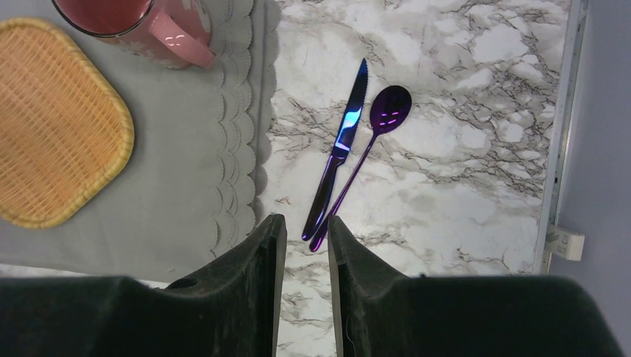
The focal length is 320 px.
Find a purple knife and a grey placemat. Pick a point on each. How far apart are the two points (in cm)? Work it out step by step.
Purple knife: pixel (351, 117), depth ≈ 36.4 cm
Grey placemat: pixel (170, 215), depth ≈ 37.7 cm
Difference across the image ≈ 23.9 cm
Depth difference = 37.7 - 36.4 = 1.3 cm
Distance = √(difference across the image² + depth difference²) = √(23.9² + 1.3²) = 23.9 cm
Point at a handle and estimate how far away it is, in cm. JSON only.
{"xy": [187, 47], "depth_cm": 25.7}
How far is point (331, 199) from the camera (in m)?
0.378
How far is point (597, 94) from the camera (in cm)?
35.9
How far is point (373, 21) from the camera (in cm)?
35.3
